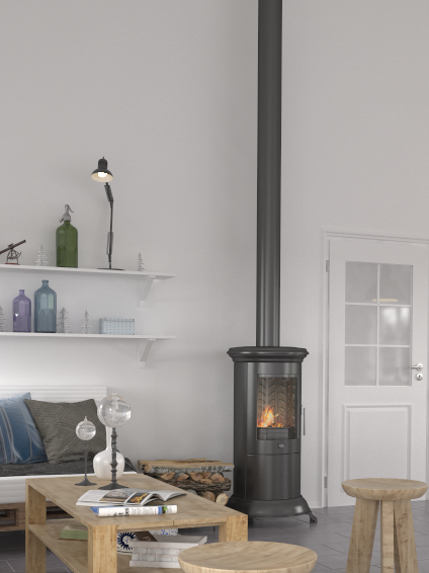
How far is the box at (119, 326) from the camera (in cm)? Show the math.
Edge pixels: (99, 325), (134, 327)
True size: about 23.0 cm
Apparent size = sqrt((134 - 99)^2 + (327 - 325)^2) = 35 px
Focal length: about 900 px
Depth = focal length * true size / apparent size = 900 * 23.0 / 35 = 591.4 cm
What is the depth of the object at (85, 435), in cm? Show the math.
Edge pixels: (86, 418), (85, 485)
True size: about 32.5 cm
Apparent size = sqrt((86 - 85)^2 + (485 - 418)^2) = 67 px
Depth = focal length * true size / apparent size = 900 * 32.5 / 67 = 436.6 cm
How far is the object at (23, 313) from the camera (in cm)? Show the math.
Edge pixels: (22, 289), (22, 332)
True size: about 26.6 cm
Apparent size = 332 - 289 = 43 px
Depth = focal length * true size / apparent size = 900 * 26.6 / 43 = 556.7 cm
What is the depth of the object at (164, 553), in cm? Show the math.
Edge pixels: (129, 543), (204, 543)
True size: about 30.0 cm
Apparent size = 204 - 129 = 75 px
Depth = focal length * true size / apparent size = 900 * 30.0 / 75 = 360.0 cm
